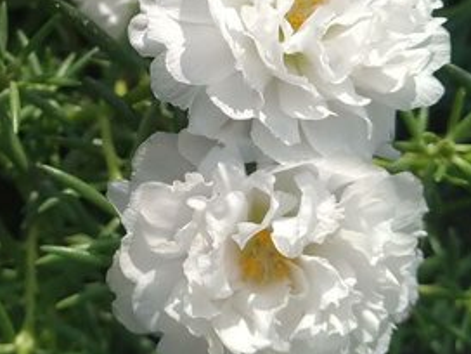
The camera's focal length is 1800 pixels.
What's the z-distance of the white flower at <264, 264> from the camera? 0.273 m.
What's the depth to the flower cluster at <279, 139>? 0.261 m.
